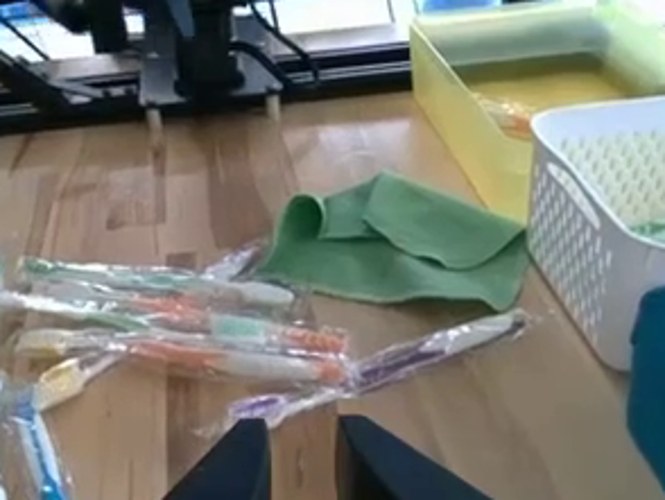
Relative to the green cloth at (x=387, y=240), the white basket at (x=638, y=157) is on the right in the image.
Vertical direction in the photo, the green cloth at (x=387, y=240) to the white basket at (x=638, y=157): up.
